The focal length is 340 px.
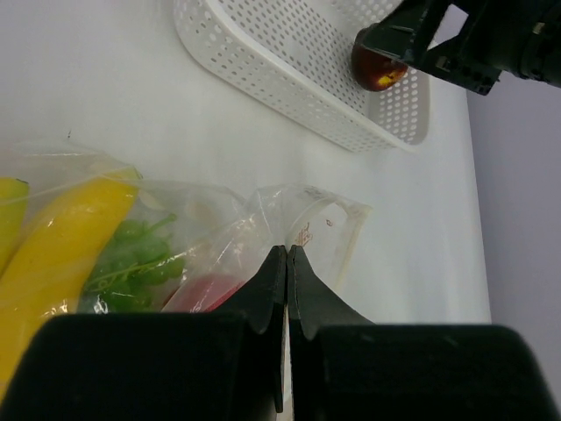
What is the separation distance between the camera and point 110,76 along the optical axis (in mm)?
274

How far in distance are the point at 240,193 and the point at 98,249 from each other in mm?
149

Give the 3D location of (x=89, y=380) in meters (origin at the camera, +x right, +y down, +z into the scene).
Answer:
(-0.018, 0.015, 0.031)

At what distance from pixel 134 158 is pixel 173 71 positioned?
0.095 m

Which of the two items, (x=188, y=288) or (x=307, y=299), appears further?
(x=188, y=288)

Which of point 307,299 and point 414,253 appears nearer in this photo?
point 307,299

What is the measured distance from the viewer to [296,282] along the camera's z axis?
0.328 feet

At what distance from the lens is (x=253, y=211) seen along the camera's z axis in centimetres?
33.7

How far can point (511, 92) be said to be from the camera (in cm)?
74.1

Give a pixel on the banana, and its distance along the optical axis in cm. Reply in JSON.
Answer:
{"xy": [61, 237], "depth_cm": 19.3}

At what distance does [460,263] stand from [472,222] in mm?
116

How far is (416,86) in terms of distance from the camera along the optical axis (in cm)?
47.4

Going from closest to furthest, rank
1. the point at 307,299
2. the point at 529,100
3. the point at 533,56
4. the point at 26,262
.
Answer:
the point at 307,299 → the point at 26,262 → the point at 533,56 → the point at 529,100

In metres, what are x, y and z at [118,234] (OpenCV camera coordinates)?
(-0.113, 0.016, 0.232)

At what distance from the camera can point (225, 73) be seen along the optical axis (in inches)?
12.79

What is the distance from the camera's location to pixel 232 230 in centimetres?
31.4

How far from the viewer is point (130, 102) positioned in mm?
282

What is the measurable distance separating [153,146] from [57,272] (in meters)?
0.133
